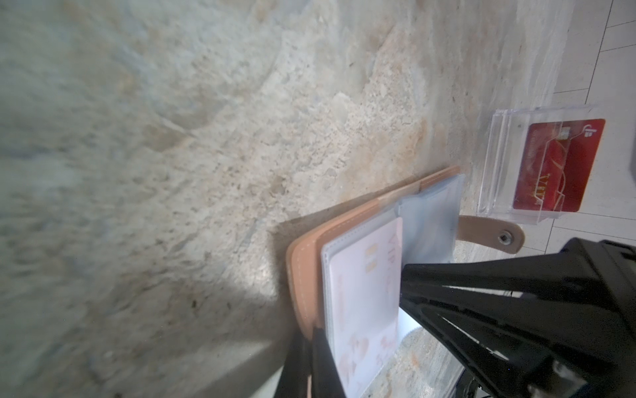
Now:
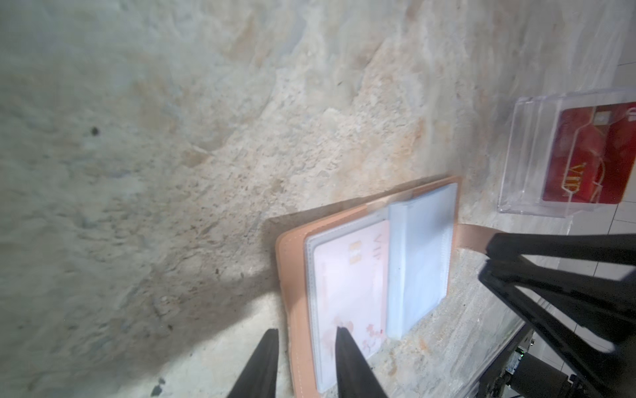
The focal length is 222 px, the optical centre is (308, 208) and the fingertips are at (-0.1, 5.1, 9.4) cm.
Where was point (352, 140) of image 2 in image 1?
[362, 135]
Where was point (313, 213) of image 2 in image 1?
[319, 217]
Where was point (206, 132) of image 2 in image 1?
[184, 101]
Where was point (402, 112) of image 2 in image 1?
[408, 109]
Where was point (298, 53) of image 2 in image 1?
[309, 16]
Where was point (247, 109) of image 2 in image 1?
[244, 77]
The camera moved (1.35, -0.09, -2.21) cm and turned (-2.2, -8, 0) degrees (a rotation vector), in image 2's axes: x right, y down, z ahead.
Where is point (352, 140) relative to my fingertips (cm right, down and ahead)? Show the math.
In image 1: (362, 135)
Lens distortion: small
Without the rotation = (362, 135) rotated by (2.2, 8, 0) degrees = (397, 122)
Disparity in x = 397 - 352 = 45 px
Pixels from centre = 397 - 308 = 89 px
Depth = (focal length * move right - pixels from centre * move ahead) / disparity = (222 * 1.35 - 89 * (-2.21)) / 45 = (299.7 - (-196.69)) / 45 = 496.39 / 45 = 11.0 cm
Right of the camera ≈ 2.2 cm
Down from the camera ≈ -3.1 cm
From the fingertips = (right, down, depth) - fingertips = (2.2, -3.1, 11.0) - (-0.1, 5.1, 9.4) = (2.3, -8.2, 1.6) cm
Would closing now pinch that exact spot? no
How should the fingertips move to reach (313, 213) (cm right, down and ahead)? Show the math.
In image 1: (319, 217)
Lens distortion: small
Without the rotation = (319, 217) rotated by (2.2, 8, 0) degrees = (350, 209)
Disparity in x = 350 - 313 = 37 px
Pixels from centre = 350 - 308 = 42 px
Depth = (focal length * move right - pixels from centre * move ahead) / disparity = (222 * 1.35 - 42 * (-2.21)) / 37 = (299.7 - (-92.82)) / 37 = 392.52 / 37 = 10.6 cm
Right of the camera = (x - centre x) * depth / focal length = (313 - 308) * 10.6 / 222 = 0.2 cm
Down from the camera = (y - centre y) * depth / focal length = (213 - 208) * 10.6 / 222 = 0.2 cm
From the fingertips = (right, down, depth) - fingertips = (0.2, 0.2, 10.6) - (-0.1, 5.1, 9.4) = (0.3, -4.9, 1.2) cm
Would closing now pinch that exact spot? no
